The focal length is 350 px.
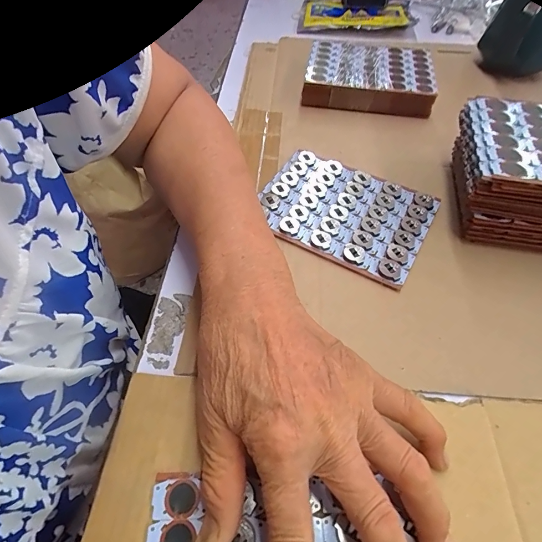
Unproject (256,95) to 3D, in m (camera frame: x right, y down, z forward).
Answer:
(-0.017, -0.217, 0.438)

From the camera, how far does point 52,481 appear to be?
220mm

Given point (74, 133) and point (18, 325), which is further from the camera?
point (74, 133)

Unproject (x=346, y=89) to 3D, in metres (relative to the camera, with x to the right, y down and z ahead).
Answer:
(0.086, -0.206, 0.402)

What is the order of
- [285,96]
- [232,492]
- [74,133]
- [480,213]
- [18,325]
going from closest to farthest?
[232,492] → [18,325] → [74,133] → [480,213] → [285,96]

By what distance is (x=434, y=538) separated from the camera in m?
0.167

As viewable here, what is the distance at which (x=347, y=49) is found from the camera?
1.477 feet

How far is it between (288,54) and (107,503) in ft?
1.798

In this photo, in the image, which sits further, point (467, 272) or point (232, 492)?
point (467, 272)

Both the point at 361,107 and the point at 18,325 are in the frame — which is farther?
the point at 361,107

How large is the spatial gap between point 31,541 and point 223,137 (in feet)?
0.972

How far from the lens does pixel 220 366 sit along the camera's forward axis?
0.588 ft

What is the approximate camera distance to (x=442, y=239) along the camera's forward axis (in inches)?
11.84

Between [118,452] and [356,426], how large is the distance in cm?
14.0

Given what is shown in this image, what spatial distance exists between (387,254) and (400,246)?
12 mm

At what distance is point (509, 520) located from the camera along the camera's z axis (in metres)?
0.189

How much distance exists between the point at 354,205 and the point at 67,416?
0.274m

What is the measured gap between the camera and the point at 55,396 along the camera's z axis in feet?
0.717

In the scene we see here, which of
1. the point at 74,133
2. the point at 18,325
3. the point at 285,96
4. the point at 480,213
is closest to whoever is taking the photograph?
the point at 18,325

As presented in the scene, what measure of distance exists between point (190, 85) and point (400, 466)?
1.076 feet

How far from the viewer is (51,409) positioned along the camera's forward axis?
217mm

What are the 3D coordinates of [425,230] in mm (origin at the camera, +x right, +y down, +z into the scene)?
(131, -34, 298)

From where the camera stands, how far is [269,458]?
15.8 cm
